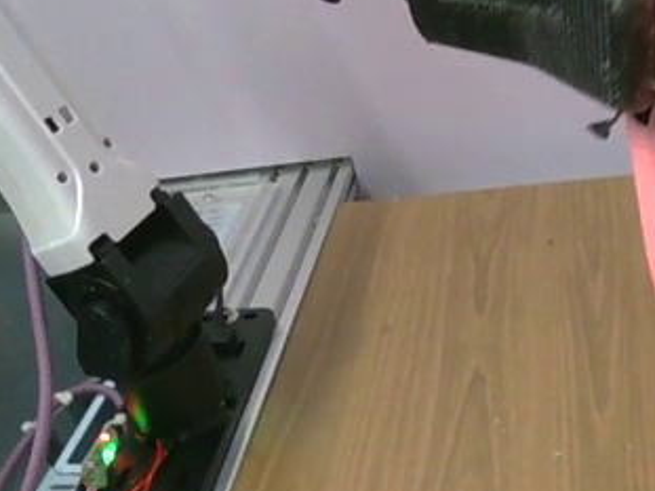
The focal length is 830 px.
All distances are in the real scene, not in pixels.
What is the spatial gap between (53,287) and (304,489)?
0.175m

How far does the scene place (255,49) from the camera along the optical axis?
2.323ft

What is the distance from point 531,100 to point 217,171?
0.304m

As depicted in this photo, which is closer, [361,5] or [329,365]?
[329,365]

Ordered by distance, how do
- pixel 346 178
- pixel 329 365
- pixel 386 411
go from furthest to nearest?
pixel 346 178 > pixel 329 365 > pixel 386 411

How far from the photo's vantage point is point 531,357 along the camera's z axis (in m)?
0.497

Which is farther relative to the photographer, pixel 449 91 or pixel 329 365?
pixel 449 91

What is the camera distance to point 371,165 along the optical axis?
74.9 cm

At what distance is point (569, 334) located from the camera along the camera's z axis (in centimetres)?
50.6

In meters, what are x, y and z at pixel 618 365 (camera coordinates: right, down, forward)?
(0.167, 0.069, 0.475)

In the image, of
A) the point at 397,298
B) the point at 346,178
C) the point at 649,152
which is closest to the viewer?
the point at 649,152

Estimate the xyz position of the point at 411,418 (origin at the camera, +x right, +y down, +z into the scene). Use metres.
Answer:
(0.049, 0.100, 0.480)

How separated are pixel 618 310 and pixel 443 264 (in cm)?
13.2

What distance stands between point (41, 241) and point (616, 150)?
0.467 meters

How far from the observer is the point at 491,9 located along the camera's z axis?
0.120 meters

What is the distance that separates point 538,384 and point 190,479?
20.7cm

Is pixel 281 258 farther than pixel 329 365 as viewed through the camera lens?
Yes

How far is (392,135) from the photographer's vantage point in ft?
2.378

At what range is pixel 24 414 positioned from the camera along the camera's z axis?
572 mm

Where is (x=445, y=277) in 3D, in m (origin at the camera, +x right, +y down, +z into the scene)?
(0.083, 0.022, 0.584)

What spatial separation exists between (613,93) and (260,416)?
1.478ft

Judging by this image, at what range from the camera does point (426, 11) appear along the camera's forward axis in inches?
5.65

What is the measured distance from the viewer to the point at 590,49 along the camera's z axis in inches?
3.49
